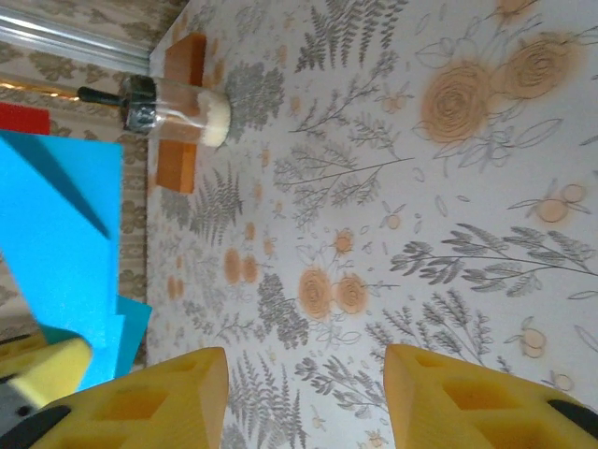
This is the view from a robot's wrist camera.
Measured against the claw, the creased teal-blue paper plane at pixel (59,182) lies left.
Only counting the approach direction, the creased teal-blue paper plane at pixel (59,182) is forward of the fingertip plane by 119 mm.
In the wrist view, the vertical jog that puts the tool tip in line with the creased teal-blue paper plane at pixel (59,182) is 9 mm up.
